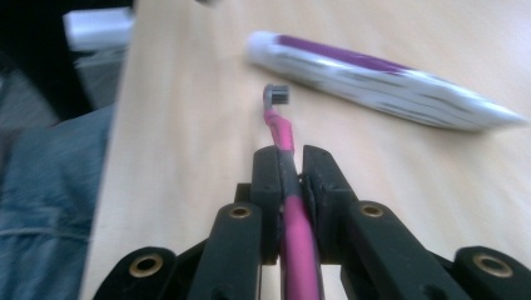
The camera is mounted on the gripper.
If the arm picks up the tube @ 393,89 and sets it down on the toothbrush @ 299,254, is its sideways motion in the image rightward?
No
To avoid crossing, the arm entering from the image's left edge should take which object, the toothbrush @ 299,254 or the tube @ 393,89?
The toothbrush
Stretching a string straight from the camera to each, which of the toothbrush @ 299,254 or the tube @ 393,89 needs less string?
The toothbrush
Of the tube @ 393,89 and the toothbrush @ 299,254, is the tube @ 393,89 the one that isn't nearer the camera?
Yes
